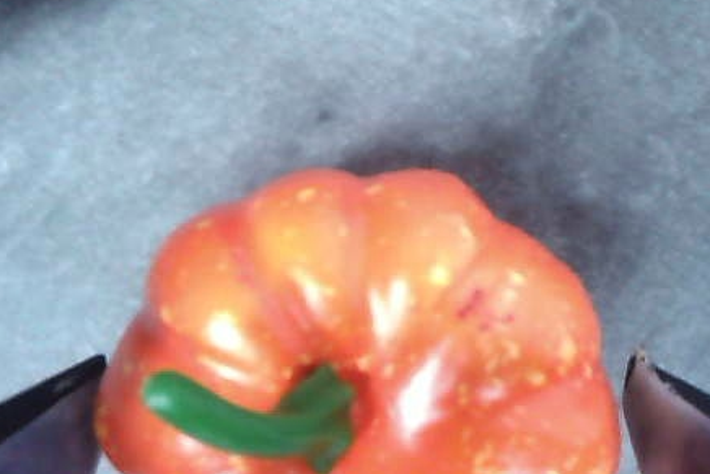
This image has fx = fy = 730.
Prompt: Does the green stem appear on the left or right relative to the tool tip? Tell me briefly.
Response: Left, no doubt.

